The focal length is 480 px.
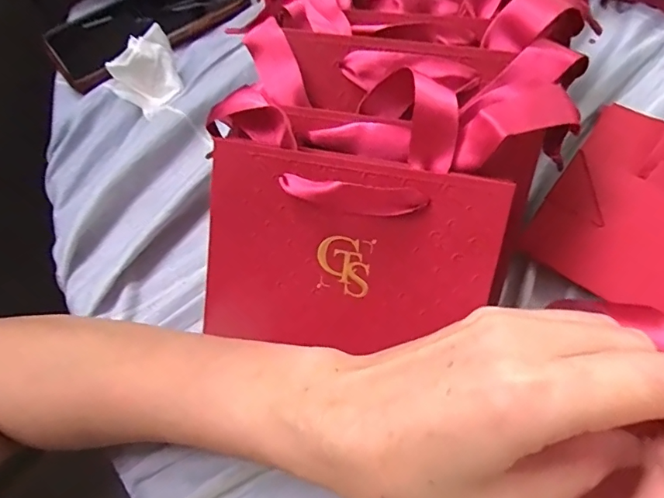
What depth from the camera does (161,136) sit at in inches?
13.40

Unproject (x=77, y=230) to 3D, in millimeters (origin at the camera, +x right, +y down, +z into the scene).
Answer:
(-165, -12, 313)

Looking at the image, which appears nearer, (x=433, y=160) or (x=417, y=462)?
(x=417, y=462)

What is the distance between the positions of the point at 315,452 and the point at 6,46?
39.3 cm

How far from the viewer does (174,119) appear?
344mm

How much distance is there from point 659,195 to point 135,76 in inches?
13.74

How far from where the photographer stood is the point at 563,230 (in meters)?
0.27

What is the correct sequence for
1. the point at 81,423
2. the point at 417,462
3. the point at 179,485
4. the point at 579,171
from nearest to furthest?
the point at 417,462
the point at 81,423
the point at 179,485
the point at 579,171

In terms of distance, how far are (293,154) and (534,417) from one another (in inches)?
5.82

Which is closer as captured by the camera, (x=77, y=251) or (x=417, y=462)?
(x=417, y=462)

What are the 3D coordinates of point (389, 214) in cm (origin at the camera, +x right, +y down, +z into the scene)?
(2.6, -1.6, 21.8)

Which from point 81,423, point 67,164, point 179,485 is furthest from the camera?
point 67,164

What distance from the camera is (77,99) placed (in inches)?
14.60

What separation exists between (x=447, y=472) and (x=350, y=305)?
0.11 metres

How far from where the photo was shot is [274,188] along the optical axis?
22.7 centimetres

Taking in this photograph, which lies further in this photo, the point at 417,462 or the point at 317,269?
the point at 317,269

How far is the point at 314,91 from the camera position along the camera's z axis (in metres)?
0.25

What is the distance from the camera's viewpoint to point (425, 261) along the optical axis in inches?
8.89

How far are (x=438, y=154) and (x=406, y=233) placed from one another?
0.125 feet

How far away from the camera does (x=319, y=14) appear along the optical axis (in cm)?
24.5

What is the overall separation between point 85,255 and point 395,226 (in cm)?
20.8

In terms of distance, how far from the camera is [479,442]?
13.4cm

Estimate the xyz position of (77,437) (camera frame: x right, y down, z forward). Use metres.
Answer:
(-0.119, 0.088, 0.224)
